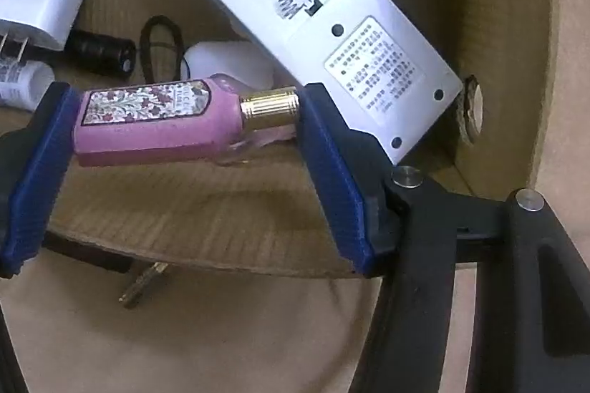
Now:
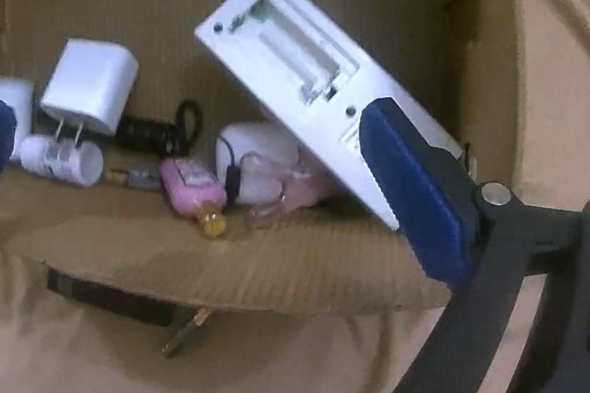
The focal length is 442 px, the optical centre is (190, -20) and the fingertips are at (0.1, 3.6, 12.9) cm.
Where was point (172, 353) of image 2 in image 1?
[131, 303]
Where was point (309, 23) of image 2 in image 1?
out of view
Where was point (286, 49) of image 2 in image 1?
out of view
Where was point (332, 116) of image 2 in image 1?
[316, 34]
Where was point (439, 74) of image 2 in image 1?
out of view
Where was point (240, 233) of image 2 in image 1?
[205, 170]
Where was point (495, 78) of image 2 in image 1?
out of view
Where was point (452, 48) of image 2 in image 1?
out of view
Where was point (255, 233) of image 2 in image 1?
[223, 172]
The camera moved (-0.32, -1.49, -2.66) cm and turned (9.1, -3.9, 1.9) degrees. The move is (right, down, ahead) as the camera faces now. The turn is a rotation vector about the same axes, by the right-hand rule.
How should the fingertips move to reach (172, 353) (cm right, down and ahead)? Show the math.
Match in image 1: (131, 303)
Lens distortion: too large to triangulate
Estimated depth ≈ 17.8 cm
Right of the camera ≈ -1.0 cm
Down from the camera ≈ 20.5 cm
From the fingertips = (right, down, depth) − fingertips = (-1.0, 20.5, 17.8) − (0.1, 3.6, 12.9) = (-1.1, 16.9, 4.9) cm
Between the fingers? no
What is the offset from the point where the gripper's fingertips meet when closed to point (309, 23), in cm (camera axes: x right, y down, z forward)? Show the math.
Match in image 1: out of view, so can't triangulate
Estimated depth ≈ 18.0 cm
Right of the camera ≈ 5.0 cm
Down from the camera ≈ 1.8 cm
From the fingertips = (right, down, depth) − fingertips = (5.0, 1.8, 18.0) − (0.1, 3.6, 12.9) = (4.9, -1.8, 5.1) cm
Between the fingers? no
